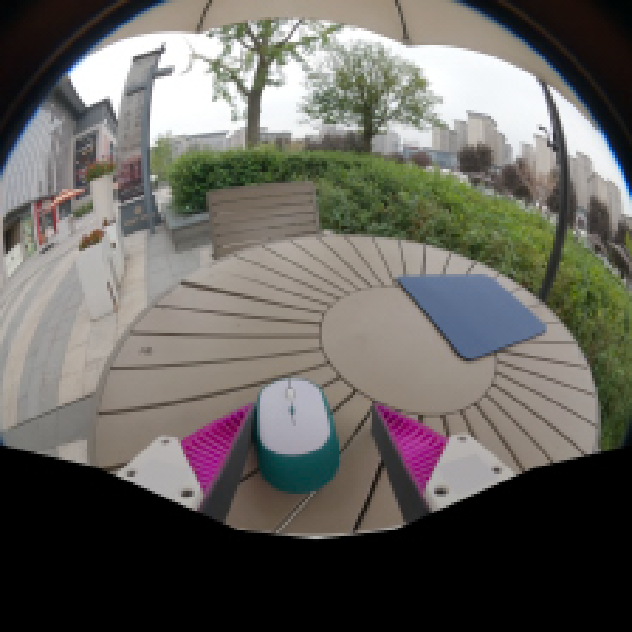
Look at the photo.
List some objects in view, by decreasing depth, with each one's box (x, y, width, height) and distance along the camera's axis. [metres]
- white flower planter: [104, 223, 20, 62], 1.940 m
- brown wooden bench: [206, 181, 113, 76], 0.888 m
- blue mouse pad: [398, 274, 147, 87], 0.321 m

